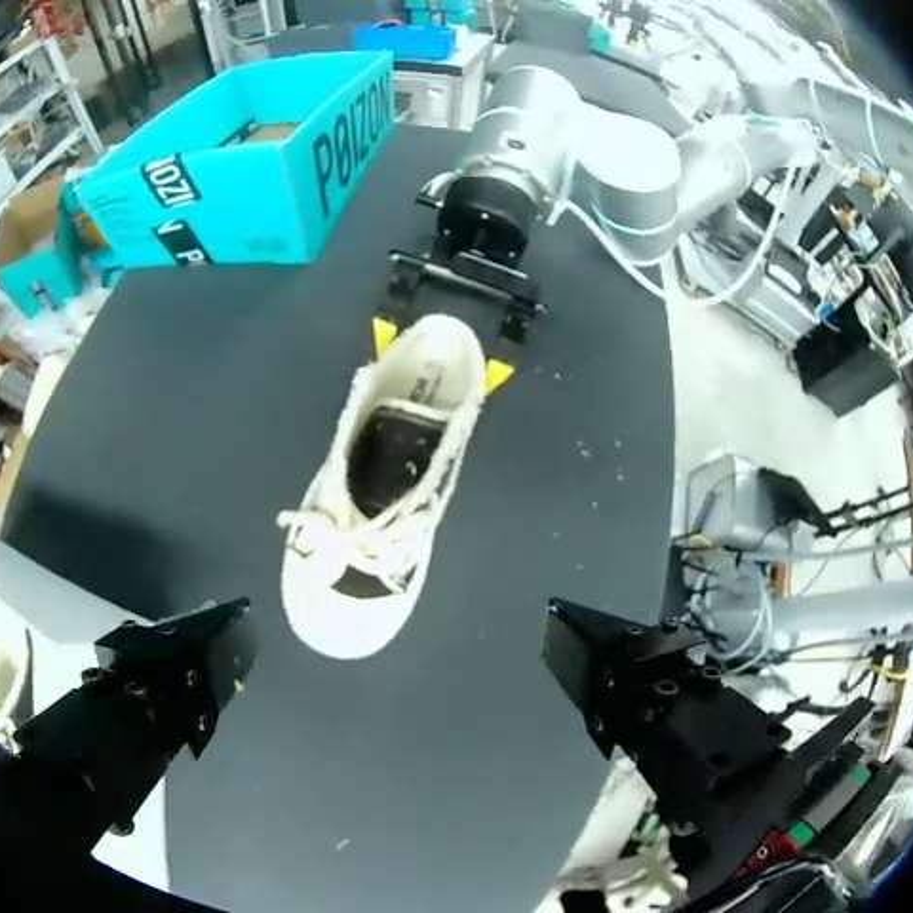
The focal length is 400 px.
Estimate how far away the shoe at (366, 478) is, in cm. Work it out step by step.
Actual span ≈ 7.6 cm
Opposite edges: (322, 464), (447, 505)
Span in the image = √((447 − 322)² + (505 − 464)²) = 132 px
Depth = focal length × actual span / span in the image = 400 × 7.6 / 132 = 23.0 cm
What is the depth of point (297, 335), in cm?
35.7
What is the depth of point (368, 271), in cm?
38.2
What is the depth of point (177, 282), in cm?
39.0
